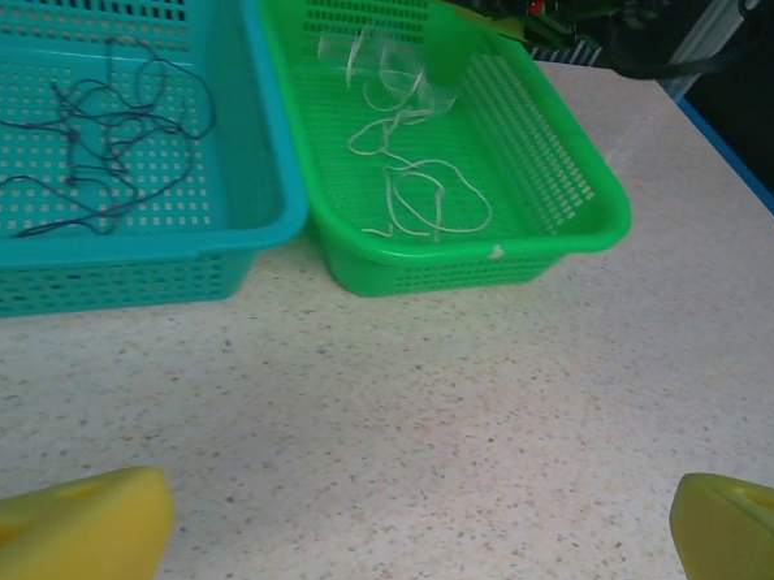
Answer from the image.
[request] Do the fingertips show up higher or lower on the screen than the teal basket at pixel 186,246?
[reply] lower
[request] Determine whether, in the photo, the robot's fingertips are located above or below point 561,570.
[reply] above
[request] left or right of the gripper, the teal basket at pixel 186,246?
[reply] left
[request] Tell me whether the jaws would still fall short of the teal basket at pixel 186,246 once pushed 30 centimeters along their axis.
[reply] no
